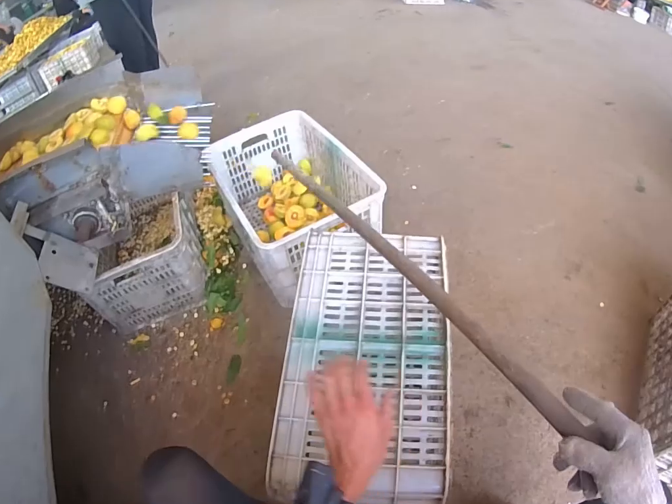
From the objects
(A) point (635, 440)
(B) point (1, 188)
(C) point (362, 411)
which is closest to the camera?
(A) point (635, 440)

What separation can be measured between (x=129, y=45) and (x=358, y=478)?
5.677ft

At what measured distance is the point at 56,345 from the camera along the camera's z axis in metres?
1.091

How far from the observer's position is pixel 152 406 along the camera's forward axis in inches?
36.86

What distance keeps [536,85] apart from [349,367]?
2013 millimetres

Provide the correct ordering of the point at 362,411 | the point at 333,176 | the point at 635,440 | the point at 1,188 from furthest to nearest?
the point at 333,176 → the point at 1,188 → the point at 362,411 → the point at 635,440

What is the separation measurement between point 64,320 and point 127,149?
0.742 m

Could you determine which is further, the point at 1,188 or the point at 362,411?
the point at 1,188

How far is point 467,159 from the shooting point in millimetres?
1419

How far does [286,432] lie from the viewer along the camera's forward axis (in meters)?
0.566

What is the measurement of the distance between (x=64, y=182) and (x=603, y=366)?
1.379 m

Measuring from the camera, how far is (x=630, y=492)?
242mm

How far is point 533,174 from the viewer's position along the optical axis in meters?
1.346

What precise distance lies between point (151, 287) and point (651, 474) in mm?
1110

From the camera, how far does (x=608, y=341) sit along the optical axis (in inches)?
34.38

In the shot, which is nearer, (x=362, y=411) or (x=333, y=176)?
(x=362, y=411)

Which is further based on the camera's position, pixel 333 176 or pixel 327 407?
pixel 333 176

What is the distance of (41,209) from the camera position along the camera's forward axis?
0.758 m

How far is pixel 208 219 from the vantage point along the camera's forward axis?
1.320 m

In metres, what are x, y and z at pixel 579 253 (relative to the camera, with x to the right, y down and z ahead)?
(0.722, -0.019, 1.055)

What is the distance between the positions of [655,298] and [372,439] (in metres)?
1.033

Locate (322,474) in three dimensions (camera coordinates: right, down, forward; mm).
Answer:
(-16, 242, 394)

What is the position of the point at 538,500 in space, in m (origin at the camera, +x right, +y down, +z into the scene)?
(0.456, 0.535, 0.690)
